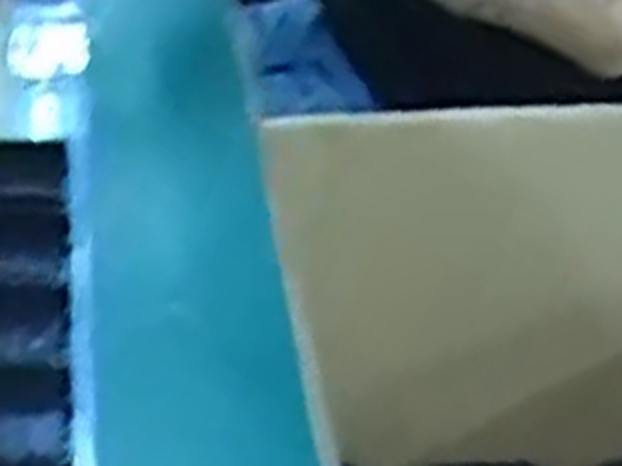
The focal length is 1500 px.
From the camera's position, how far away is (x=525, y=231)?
848mm

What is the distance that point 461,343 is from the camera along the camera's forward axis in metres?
0.909

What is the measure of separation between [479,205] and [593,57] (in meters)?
0.100

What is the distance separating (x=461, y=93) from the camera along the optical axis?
895 mm

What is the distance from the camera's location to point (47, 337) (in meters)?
0.463

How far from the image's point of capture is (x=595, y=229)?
0.855m

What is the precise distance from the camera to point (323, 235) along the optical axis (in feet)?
2.827

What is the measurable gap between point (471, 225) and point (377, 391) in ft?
0.467

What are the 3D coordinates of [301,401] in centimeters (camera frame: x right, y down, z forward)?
(-0.4, 6.3, 56.0)

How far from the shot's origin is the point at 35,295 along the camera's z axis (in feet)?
1.577

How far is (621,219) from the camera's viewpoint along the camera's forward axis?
0.856 meters

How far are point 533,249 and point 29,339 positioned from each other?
0.451 m

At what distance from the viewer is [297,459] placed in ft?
1.743

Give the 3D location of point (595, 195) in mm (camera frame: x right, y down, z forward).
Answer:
(157, -21, 844)

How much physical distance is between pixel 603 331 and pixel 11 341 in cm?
51.3

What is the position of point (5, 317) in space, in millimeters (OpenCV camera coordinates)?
(-98, 27, 473)
